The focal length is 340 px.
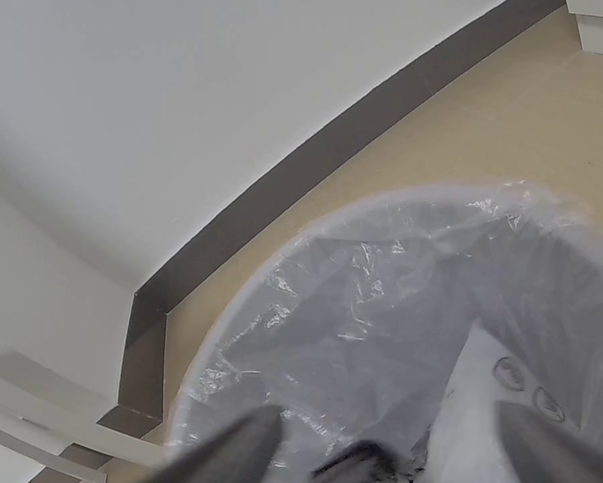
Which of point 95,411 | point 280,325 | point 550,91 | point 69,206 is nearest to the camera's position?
point 280,325

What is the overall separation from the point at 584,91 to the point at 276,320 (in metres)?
0.595

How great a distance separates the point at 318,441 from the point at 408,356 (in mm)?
82

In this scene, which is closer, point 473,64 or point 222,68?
point 222,68

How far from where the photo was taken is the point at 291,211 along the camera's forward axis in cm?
74.4

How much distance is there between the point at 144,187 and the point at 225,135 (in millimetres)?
191

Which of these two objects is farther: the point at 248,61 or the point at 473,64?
the point at 473,64

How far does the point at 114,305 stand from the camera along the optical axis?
709mm

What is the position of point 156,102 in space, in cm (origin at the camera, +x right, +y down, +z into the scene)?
(-26.8, -24.3, 59.2)

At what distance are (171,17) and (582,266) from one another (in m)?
0.661

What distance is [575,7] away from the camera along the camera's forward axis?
0.400 meters

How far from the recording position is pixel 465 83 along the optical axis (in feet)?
2.091

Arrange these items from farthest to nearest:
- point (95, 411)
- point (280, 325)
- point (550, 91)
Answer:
point (95, 411)
point (550, 91)
point (280, 325)

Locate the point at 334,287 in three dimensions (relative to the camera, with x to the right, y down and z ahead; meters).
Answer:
(0.019, 0.028, 0.205)

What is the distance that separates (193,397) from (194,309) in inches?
23.52

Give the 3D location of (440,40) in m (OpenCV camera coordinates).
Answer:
(0.276, -0.428, 0.618)

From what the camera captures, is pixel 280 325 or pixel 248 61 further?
pixel 248 61

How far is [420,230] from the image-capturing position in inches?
6.49

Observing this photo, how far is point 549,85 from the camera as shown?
47.5 centimetres

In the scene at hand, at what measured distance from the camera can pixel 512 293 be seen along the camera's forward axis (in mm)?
144

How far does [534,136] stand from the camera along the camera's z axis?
0.435 metres

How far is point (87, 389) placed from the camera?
52.4 cm

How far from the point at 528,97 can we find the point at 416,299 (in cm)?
53.3
